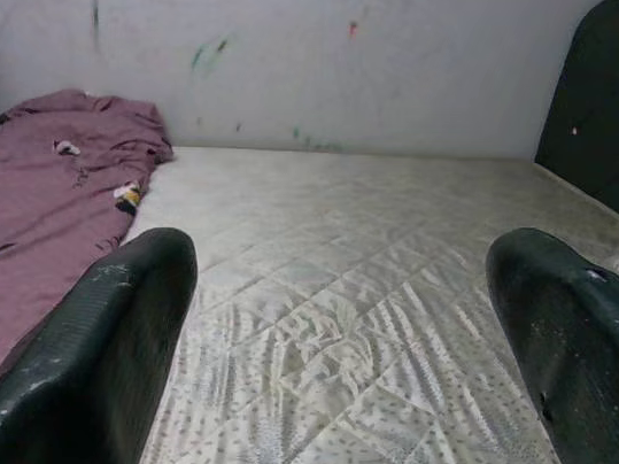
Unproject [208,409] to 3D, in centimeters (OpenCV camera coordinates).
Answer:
(-12.5, 21.9, 57.8)

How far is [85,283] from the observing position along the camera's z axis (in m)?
0.073

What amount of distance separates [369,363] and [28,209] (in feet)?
2.404

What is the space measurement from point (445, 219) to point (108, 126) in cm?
90.4

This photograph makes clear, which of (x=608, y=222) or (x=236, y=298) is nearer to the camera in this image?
(x=236, y=298)

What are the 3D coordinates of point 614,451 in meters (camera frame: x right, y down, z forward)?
(0.042, 0.030, 0.064)

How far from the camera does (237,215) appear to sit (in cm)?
105.2

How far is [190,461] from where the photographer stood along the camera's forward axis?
1.690 ft

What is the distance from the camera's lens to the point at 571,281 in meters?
0.074

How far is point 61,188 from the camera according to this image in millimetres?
1014

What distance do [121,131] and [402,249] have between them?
0.803 m

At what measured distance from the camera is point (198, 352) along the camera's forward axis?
66.5cm

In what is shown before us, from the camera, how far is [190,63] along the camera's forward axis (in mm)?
1340

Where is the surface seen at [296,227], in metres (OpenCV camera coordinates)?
(-0.028, -0.009, 1.020)

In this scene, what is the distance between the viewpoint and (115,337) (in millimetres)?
65

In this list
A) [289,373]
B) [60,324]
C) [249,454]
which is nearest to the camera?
[60,324]

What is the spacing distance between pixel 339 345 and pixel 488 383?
0.712 ft

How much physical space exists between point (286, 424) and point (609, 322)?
1.820 ft

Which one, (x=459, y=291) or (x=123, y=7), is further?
(x=123, y=7)

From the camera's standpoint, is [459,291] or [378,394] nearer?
[378,394]

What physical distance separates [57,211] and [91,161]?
9.30 inches

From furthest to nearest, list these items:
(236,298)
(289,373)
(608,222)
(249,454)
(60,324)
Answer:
(608,222) → (236,298) → (289,373) → (249,454) → (60,324)

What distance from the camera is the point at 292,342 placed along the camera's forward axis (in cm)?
69.9
